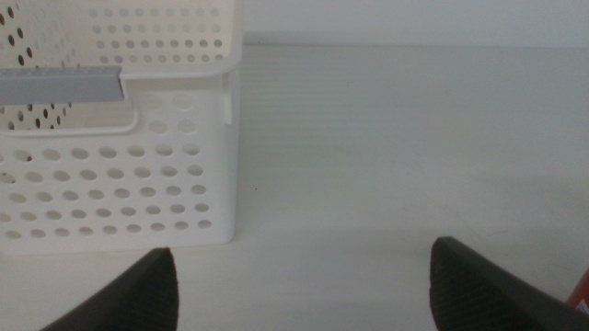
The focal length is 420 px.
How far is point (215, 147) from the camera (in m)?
0.243
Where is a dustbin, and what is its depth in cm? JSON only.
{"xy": [110, 192], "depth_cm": 25.9}
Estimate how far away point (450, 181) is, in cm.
35.5
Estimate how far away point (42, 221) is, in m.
0.273
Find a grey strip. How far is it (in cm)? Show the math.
Position in the image: (60, 85)
Opposite edges: (61, 67), (62, 103)
Apparent size = √((62 - 61)² + (103 - 67)²) = 36 px
Real size ≈ 1.7 cm
Depth = focal length × real size / apparent size = 420 × 1.7 / 36 = 19.8 cm
